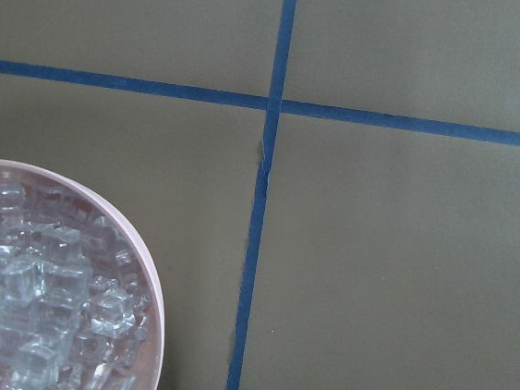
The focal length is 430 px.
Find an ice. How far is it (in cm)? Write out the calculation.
Location: (111, 307)
Endpoints: (110, 289), (113, 337)
Apparent span = sqrt((113 - 110)^2 + (337 - 289)^2) = 48 px
Actual span ≈ 3.3 cm
Distance = focal length * actual span / apparent span = 430 * 3.3 / 48 = 29.6 cm
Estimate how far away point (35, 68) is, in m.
0.335
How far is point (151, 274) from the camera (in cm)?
24.6
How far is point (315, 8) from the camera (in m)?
0.329
